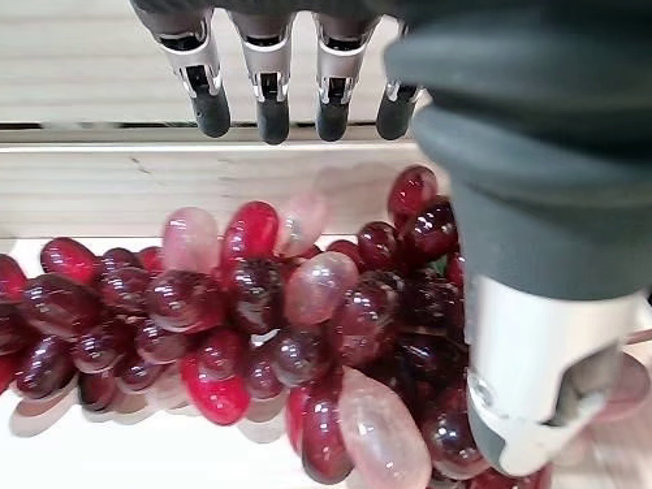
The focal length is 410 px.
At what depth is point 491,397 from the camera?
7.8 centimetres

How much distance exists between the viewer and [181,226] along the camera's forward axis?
162 mm

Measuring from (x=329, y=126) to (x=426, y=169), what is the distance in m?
0.053

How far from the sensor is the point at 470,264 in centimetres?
7.1

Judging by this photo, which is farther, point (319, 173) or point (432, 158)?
point (319, 173)

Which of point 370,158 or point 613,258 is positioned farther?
point 370,158

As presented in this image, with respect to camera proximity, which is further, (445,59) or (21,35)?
(21,35)

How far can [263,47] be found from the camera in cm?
13.3

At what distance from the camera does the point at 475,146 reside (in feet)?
0.180

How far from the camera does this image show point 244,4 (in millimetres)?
71

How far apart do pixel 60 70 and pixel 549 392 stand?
22.6 cm

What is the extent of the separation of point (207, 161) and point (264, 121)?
0.065 m

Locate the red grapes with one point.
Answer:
(266, 340)

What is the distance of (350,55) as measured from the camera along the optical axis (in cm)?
14.1

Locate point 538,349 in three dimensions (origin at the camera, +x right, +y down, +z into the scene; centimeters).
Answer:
(3.4, 1.7, 6.8)

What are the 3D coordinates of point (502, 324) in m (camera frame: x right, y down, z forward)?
(0.029, 0.013, 0.070)

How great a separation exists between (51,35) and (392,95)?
152 mm

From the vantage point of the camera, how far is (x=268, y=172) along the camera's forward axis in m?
0.223
